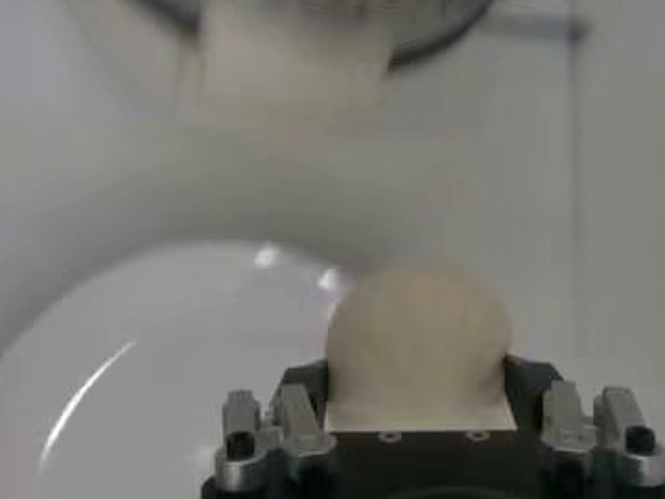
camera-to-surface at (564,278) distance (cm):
53.8
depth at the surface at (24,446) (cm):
39.0
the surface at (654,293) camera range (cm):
56.5
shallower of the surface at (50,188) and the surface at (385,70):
surface at (385,70)
